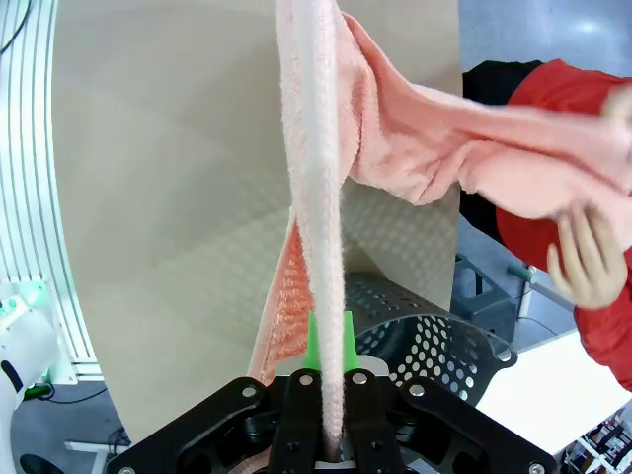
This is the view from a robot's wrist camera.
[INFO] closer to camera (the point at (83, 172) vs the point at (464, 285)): The point at (83, 172)
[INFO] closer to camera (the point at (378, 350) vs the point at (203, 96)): The point at (203, 96)
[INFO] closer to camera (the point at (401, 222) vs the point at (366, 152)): The point at (366, 152)
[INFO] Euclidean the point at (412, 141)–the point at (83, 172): 0.434 m
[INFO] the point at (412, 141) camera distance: 0.425 m
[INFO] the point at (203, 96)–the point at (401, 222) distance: 0.332 m
